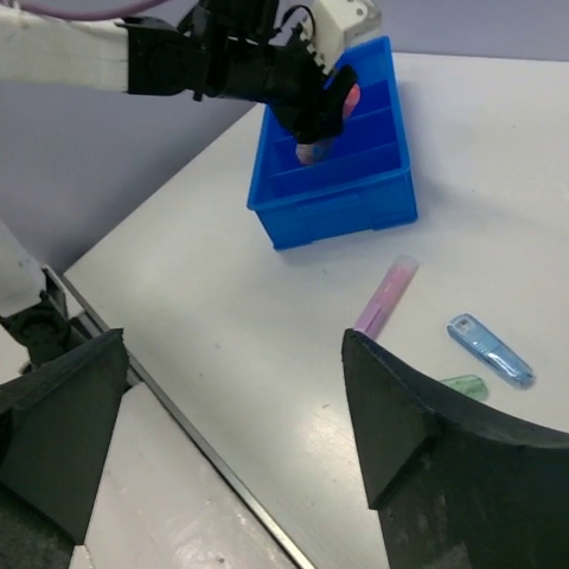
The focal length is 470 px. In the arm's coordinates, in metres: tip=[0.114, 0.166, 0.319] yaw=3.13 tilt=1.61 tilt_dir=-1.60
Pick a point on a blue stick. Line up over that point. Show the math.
Blue stick: at (490, 350)
Going straight down, the gripper lands at: (410, 554)
Gap right in the image ≈ 0.105 m
Gap up in the image ≈ 0.151 m
Image right, in the arm's axes = (cos(yaw), sin(yaw)) = (cos(3.13), sin(3.13)) = (-1.000, 0.012)
Image up, in the arm's axes = (-sin(yaw), cos(yaw)) = (-0.012, -1.000)
Move = gap right · image right + gap up · image up = 0.105 · (-1.000, 0.012) + 0.151 · (-0.012, -1.000) = (-0.107, -0.150) m
Goal = tip + move = (0.114, 0.166) + (-0.107, -0.150) = (0.007, 0.016) m
Distance to move = √((-0.107)² + (-0.150)²) = 0.184 m
Lined up before the move (within 0.02 m)? 0.184 ≥ 0.02, so no
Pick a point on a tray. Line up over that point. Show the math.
Tray: at (336, 196)
Going straight down, the gripper lands at: (410, 554)
Gap right in the image ≈ 0.006 m (as if seen from straight overhead; perspective puts the point's pixel left of the landing spot)
Gap up in the image ≈ 0.356 m
Image right, in the arm's axes = (cos(yaw), sin(yaw)) = (cos(3.13), sin(3.13)) = (-1.000, 0.012)
Image up, in the arm's axes = (-sin(yaw), cos(yaw)) = (-0.012, -1.000)
Move = gap right · image right + gap up · image up = 0.006 · (-1.000, 0.012) + 0.356 · (-0.012, -1.000) = (-0.010, -0.356) m
Goal = tip + move = (0.114, 0.166) + (-0.010, -0.356) = (0.104, -0.190) m
Distance to move = √((-0.010)² + (-0.356)²) = 0.356 m
Lined up before the move (within 0.02 m)? 0.356 ≥ 0.02, so no
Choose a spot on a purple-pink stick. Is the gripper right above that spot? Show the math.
Purple-pink stick: at (387, 296)
Going straight down, the gripper lands at: (410, 554)
Gap right in the image ≈ 0.029 m (as if seen from straight overhead; perspective puts the point's pixel left of the landing spot)
Gap up in the image ≈ 0.239 m
Image right, in the arm's axes = (cos(yaw), sin(yaw)) = (cos(3.13), sin(3.13)) = (-1.000, 0.012)
Image up, in the arm's axes = (-sin(yaw), cos(yaw)) = (-0.012, -1.000)
Move = gap right · image right + gap up · image up = 0.029 · (-1.000, 0.012) + 0.239 · (-0.012, -1.000) = (-0.032, -0.239) m
Goal = tip + move = (0.114, 0.166) + (-0.032, -0.239) = (0.082, -0.073) m
Distance to move = √((-0.032)² + (-0.239)²) = 0.241 m
Lined up (within 0.02 m)? 0.241 ≥ 0.02, so no
